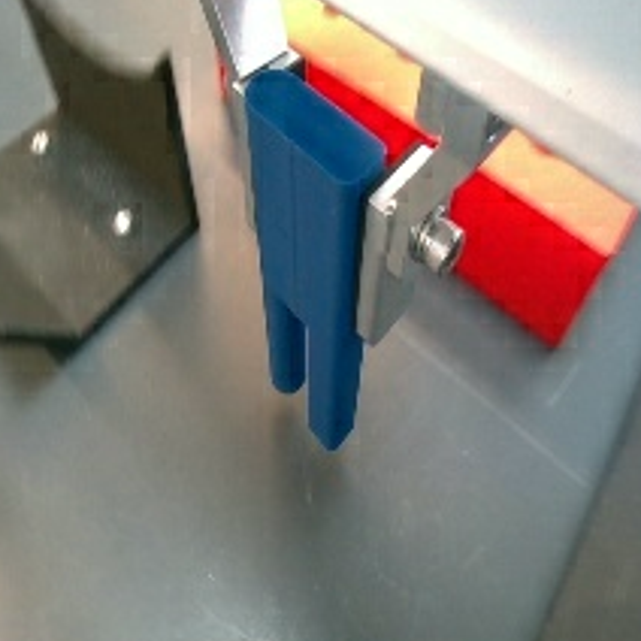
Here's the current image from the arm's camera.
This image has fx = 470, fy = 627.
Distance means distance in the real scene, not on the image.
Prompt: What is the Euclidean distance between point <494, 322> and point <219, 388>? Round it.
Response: 13 cm

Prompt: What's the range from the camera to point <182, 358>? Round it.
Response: 22 cm

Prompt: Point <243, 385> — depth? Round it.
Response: 21 cm

